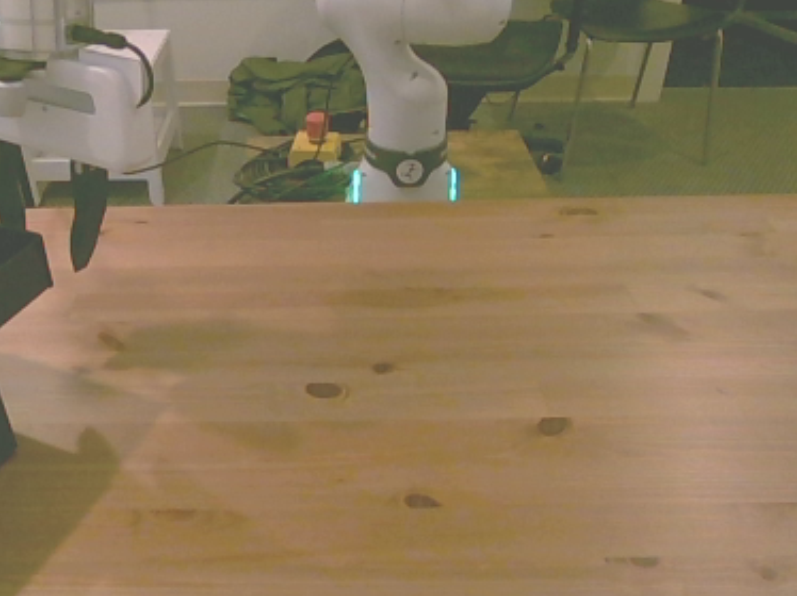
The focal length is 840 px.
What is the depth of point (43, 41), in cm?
57.6
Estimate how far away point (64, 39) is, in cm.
58.3
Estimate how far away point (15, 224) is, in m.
0.699
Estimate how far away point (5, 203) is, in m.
0.682
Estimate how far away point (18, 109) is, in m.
0.623
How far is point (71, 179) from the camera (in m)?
0.631
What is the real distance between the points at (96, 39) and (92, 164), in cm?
9.1
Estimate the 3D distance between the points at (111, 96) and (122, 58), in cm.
2.8
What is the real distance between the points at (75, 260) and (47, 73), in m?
0.147
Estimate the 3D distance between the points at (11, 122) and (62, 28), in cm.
9.2
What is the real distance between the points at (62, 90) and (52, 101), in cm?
1.2
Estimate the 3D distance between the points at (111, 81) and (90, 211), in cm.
11.4
